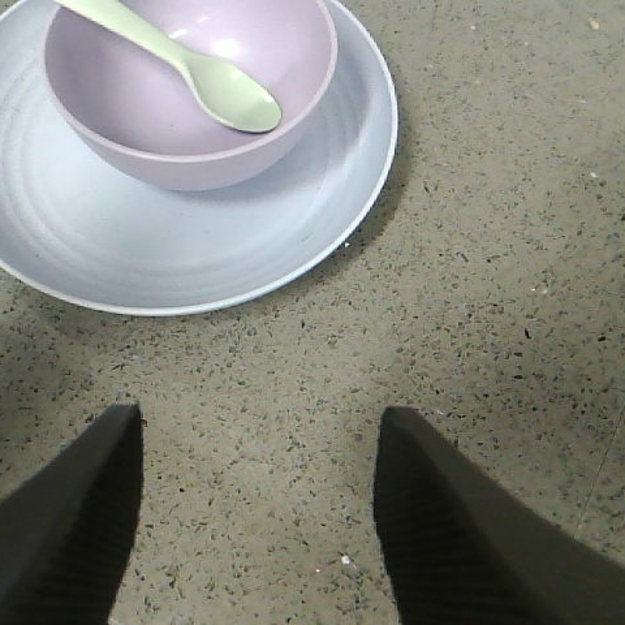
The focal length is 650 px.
Q1. Under 100 millimeters from my fingertips to the bowl located at (124,100)?
1. Yes
2. No
A1. 2.

Q2. Depth to the spoon located at (225,91), please.
1. 337 millimeters
2. 167 millimeters
3. 678 millimeters
4. 83 millimeters
A2. 1.

Q3. which way to nudge the arm for the plate located at (100,240), left or right
1. left
2. right
A3. 1.

Q4. How far is the plate located at (100,240) in front of your fingers, counting only the gripper's forward direction?
1. 321 millimeters
2. 540 millimeters
3. 190 millimeters
A4. 3.

Q5. Left/right offset of the spoon located at (225,91) with respect to the end effector? Give it in mm.
A5. 17 millimeters to the left

